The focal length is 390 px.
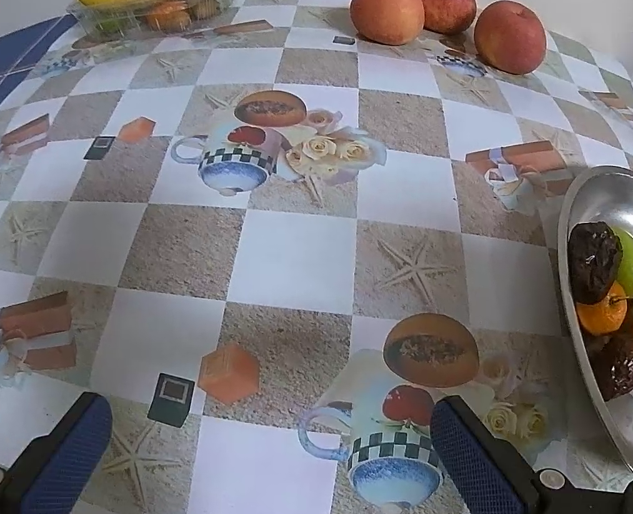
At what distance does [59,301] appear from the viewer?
19.3 cm

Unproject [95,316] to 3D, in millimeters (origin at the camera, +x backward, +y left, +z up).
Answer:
(-190, 124, -33)

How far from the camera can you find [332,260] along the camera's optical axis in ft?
0.70

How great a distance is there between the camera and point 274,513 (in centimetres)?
14.7

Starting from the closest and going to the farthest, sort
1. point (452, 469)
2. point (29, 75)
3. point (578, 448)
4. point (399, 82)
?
point (452, 469), point (578, 448), point (399, 82), point (29, 75)

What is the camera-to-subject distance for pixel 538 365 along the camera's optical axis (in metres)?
0.19

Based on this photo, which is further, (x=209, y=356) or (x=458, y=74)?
(x=458, y=74)

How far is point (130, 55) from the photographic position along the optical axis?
0.32 meters

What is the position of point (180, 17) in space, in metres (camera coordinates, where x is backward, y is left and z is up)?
(-0.337, 0.135, 0.261)

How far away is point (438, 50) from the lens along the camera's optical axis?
340mm

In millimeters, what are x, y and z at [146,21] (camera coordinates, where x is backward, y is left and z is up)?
(-336, 177, 266)

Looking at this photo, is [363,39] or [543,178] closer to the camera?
[543,178]

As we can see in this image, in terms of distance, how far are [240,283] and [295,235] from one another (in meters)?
0.04

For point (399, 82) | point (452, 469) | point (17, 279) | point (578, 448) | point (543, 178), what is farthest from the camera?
point (399, 82)

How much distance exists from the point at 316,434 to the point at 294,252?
0.329ft

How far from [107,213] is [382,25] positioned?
28.7 centimetres

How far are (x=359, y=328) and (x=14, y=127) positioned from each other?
364 mm

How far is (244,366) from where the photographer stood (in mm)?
182

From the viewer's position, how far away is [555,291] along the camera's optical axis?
0.693 feet

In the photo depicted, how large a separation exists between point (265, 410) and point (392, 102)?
237 millimetres

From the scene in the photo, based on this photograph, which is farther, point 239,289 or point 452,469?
point 239,289

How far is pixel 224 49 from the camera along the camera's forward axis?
0.32m

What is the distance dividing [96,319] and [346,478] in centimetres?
15.9
